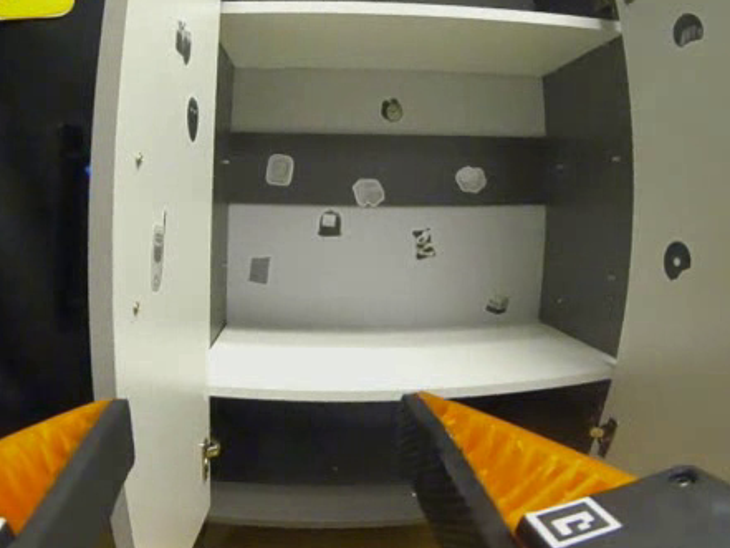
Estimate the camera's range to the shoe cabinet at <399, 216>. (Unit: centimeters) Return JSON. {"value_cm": 78.0}
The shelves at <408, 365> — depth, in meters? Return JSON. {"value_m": 0.641}
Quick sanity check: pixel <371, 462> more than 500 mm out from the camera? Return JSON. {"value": true}
